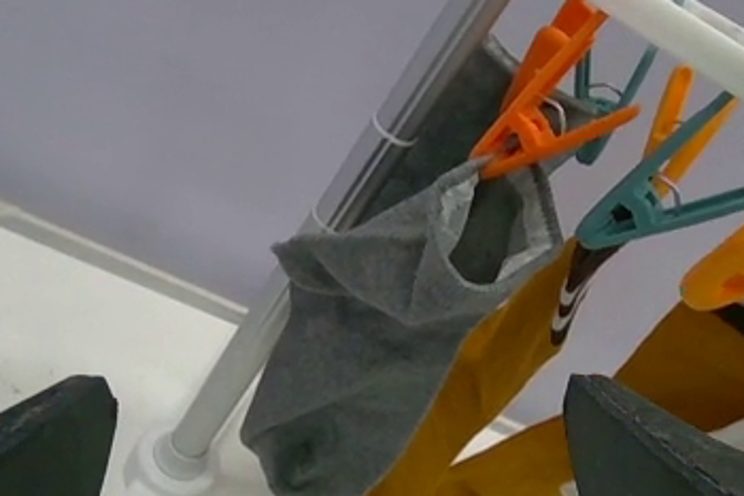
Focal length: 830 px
**Along the gripper's pointing direction, would the grey sock at x=390, y=292 lie beyond a 20 cm advance?**
no

**whats the distance to the orange clip at x=521, y=139 from the gripper fingers**
16.0 cm

**The grey sock at x=390, y=292 sideways from the fingers: how far?**
1.4 cm to the right

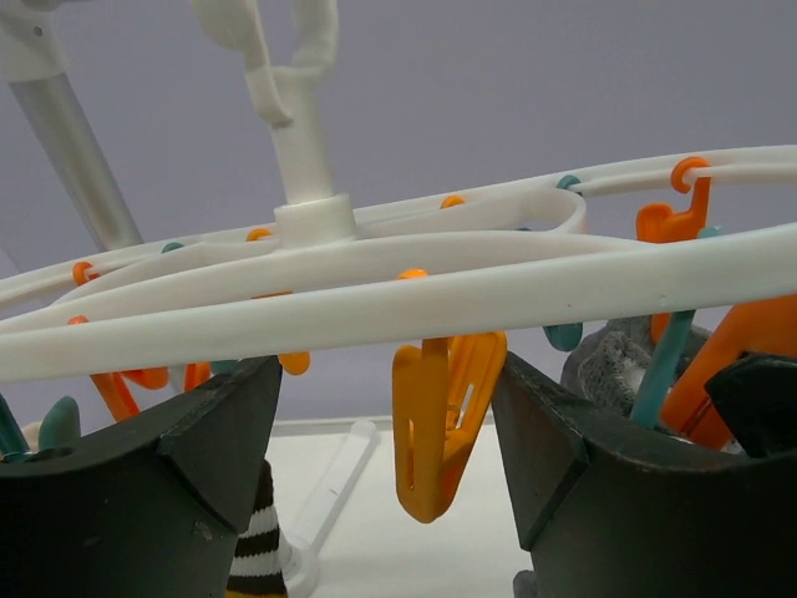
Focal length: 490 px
**whats the distance to the orange clip at x=446, y=376 from the gripper fingers**
3.3 cm

